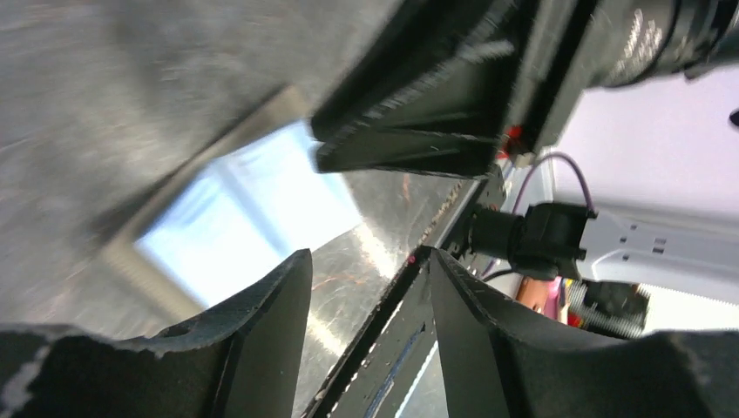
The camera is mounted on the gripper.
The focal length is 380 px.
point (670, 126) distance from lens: 57 centimeters
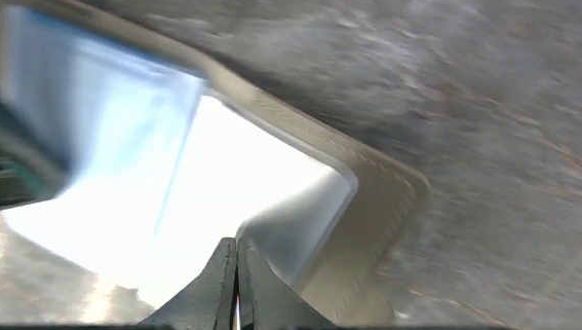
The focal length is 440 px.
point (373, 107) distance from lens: 14 centimeters
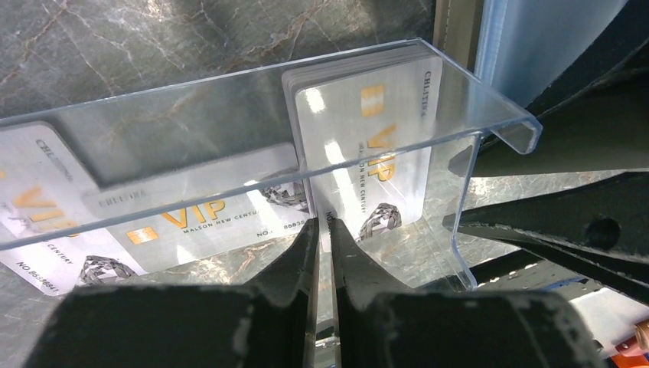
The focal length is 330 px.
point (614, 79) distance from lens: 9 centimeters
